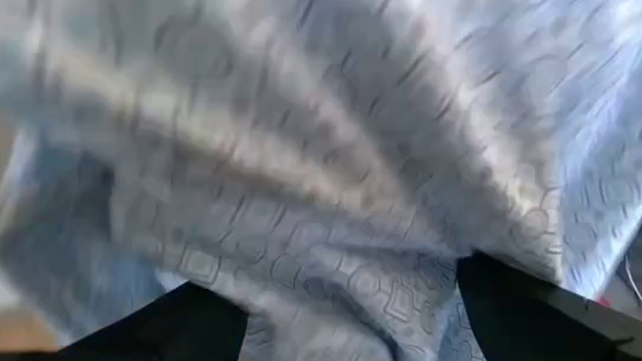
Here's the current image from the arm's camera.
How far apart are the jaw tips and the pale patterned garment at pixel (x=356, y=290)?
The gap is 1.9 centimetres.

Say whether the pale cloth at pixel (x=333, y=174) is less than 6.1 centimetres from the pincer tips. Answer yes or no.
yes

